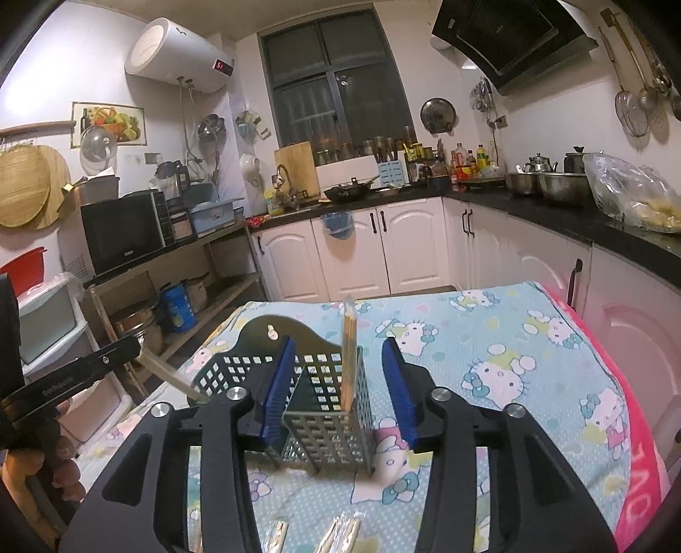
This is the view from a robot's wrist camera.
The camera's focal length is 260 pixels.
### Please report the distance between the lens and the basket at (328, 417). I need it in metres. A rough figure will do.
The camera is 0.19 m from the basket at (328, 417).

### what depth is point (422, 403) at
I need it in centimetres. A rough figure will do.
It's 7 cm away.

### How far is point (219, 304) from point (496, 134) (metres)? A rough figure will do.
Straight line: 2.09 m.

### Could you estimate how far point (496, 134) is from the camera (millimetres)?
I'd say 1384 mm.

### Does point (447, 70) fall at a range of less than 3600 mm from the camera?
yes

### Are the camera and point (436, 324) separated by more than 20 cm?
yes

